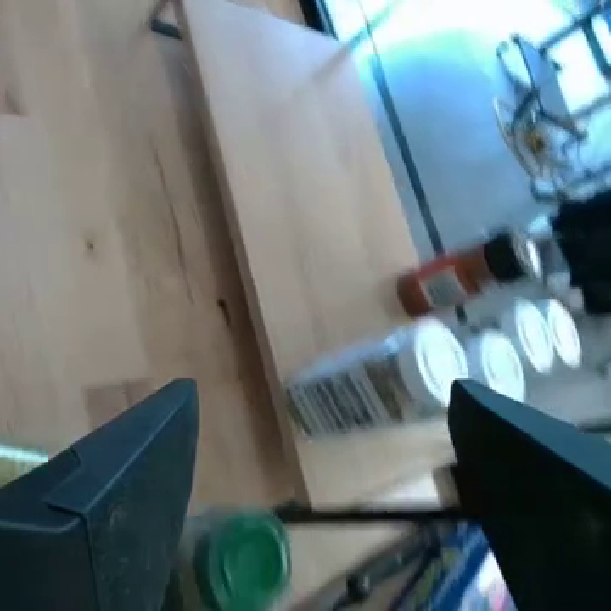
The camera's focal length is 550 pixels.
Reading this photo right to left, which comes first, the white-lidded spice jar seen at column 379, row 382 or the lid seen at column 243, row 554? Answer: the white-lidded spice jar
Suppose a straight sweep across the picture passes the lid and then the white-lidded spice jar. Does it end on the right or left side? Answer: right
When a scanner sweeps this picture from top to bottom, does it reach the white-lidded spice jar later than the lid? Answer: no
